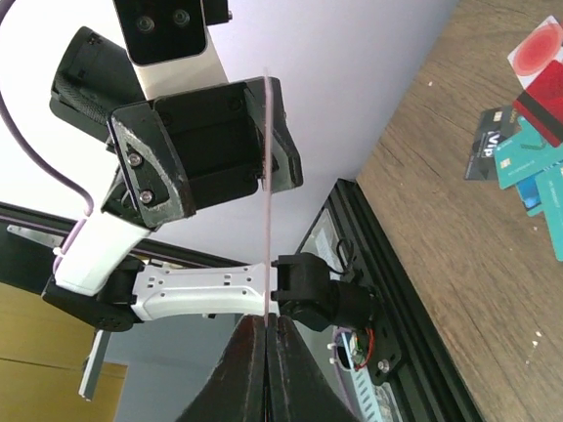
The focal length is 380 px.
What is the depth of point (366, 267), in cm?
58.0
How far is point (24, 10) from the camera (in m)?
0.554
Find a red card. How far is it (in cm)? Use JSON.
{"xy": [547, 102], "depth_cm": 36.6}
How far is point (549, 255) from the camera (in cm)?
32.5
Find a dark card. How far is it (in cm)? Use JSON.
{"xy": [498, 121], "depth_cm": 42.0}
